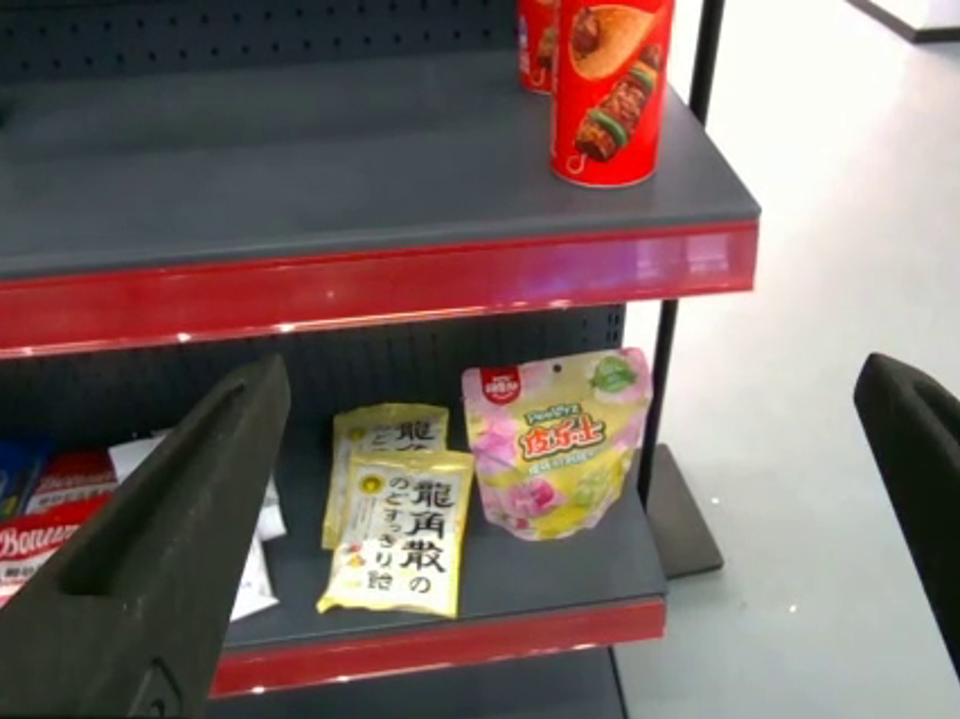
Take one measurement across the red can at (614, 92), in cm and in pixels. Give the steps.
True size: about 6.4 cm
Edge pixels: (550, 90), (662, 95)
Size in pixels = sqrt((662 - 550)^2 + (95 - 90)^2) = 112 px
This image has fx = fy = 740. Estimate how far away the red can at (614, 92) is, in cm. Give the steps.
Depth = focal length * true size / size in pixels = 740 * 6.4 / 112 = 42.3 cm
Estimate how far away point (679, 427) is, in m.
1.640
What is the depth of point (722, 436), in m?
1.624
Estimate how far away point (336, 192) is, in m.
0.444
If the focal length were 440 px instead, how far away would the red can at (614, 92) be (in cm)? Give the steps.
Depth = focal length * true size / size in pixels = 440 * 6.4 / 112 = 25.1 cm
